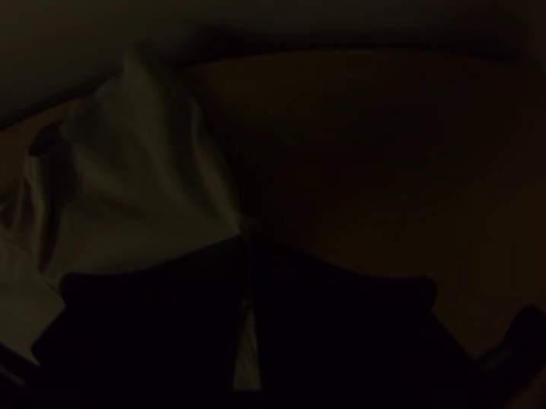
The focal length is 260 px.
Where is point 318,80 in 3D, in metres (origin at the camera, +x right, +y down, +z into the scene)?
(0.027, -0.070, 0.135)

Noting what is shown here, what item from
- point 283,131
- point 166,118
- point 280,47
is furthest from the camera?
point 280,47

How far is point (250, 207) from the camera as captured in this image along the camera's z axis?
4.96 inches

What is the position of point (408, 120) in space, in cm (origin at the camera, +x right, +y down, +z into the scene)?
(7.9, -4.6, 13.0)

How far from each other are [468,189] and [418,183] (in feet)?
0.127

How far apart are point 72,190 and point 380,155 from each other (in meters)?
0.176

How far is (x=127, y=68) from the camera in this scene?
0.115m

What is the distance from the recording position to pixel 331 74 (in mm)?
135

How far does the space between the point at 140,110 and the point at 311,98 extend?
9.2 centimetres

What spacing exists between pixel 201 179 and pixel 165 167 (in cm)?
1.9

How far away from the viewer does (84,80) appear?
153 mm

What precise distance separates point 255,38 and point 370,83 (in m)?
0.083

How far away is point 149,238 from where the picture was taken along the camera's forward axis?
4.59 inches

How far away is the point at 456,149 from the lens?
0.127 meters

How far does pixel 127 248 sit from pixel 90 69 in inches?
5.75

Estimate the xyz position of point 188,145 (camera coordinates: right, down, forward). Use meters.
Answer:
(-0.039, -0.027, 0.115)

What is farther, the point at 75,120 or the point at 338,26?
the point at 338,26

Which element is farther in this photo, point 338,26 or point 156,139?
point 338,26

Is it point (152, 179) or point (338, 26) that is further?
point (338, 26)

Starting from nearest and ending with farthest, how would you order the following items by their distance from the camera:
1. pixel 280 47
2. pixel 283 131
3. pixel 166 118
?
pixel 166 118 < pixel 283 131 < pixel 280 47

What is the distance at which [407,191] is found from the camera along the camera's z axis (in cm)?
12.7

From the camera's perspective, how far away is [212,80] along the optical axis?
138mm

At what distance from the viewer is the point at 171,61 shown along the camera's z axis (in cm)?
15.8
